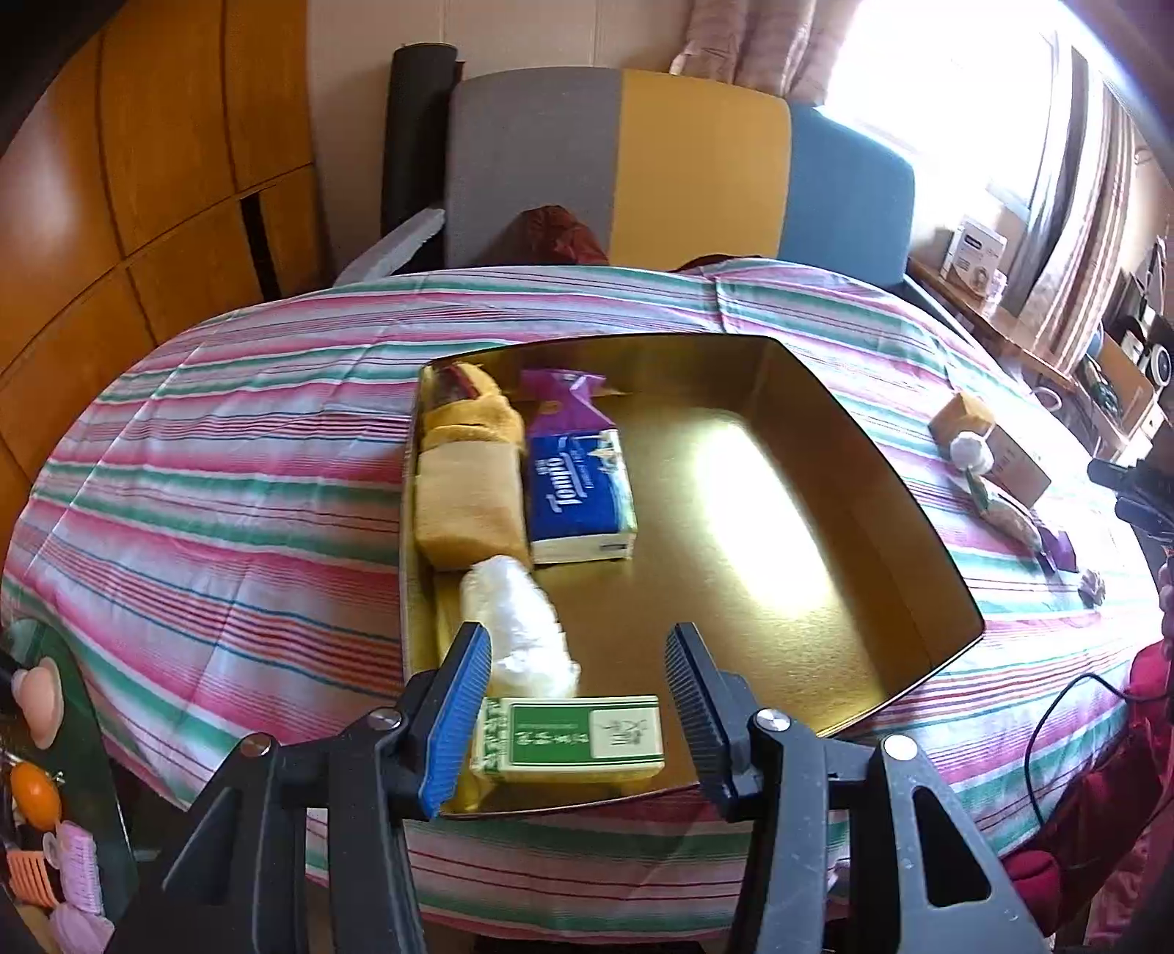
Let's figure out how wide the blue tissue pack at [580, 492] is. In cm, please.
Somewhere near 5.2 centimeters.

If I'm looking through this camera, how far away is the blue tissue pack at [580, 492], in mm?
It's about 234 millimeters away.

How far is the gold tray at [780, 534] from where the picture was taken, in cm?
26.4 centimeters.

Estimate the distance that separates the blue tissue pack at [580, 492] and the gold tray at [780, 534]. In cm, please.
Just about 13.2 centimeters.

